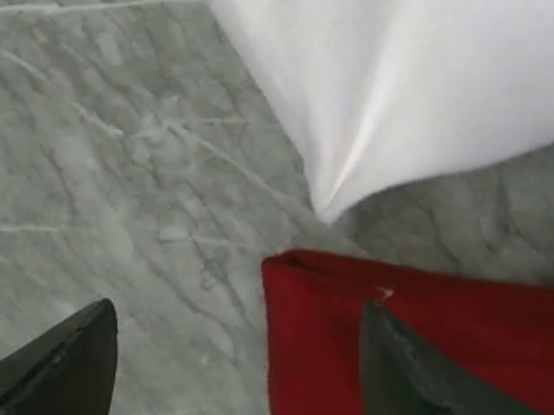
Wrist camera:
**Question:** In this picture, how far from the camera is the spot at (x=80, y=6)? Use cm.
**Answer:** 20.1 centimeters or so.

**Question:** how far is the spot at (x=400, y=282) from the spot at (x=173, y=45) in real life
Use cm.
**Answer:** ~9.1 centimeters

**Question:** Calculate the distance from the spot at (x=213, y=330) to the spot at (x=396, y=399). Use cm.
**Answer:** Around 14.2 centimeters, point to point.

**Question:** Is the spot at (x=329, y=362) nearer the camera than the spot at (x=396, y=399), or is it the reverse?
**Answer:** It looks like the spot at (x=396, y=399) is nearer.

